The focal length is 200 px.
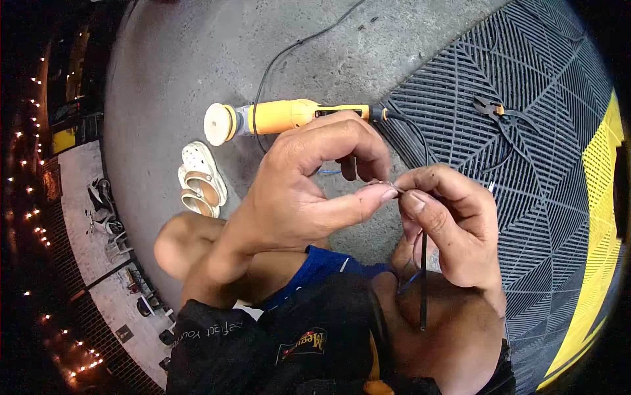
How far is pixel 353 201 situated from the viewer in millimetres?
121

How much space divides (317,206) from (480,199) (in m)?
0.107

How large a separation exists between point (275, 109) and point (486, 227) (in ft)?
1.367

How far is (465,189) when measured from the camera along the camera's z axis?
10.5cm

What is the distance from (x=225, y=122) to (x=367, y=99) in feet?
1.023

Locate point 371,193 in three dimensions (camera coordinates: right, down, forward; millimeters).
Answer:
(31, 1, 121)

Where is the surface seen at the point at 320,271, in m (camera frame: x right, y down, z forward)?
(0.000, 0.154, 0.375)

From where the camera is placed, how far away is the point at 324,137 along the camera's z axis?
0.105 metres

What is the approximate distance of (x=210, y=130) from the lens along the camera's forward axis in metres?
0.414

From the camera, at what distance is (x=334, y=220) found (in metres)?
0.123

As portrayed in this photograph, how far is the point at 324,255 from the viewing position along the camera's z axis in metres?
0.405

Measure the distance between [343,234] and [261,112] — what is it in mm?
371

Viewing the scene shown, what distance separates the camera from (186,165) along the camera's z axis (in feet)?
2.058

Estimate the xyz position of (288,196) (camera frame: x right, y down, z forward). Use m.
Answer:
(-0.018, 0.002, 0.114)

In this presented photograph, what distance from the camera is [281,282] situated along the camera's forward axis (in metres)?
0.349

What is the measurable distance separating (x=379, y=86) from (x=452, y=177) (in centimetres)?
33.4

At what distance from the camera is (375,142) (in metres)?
0.108

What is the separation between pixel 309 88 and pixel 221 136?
0.230 meters
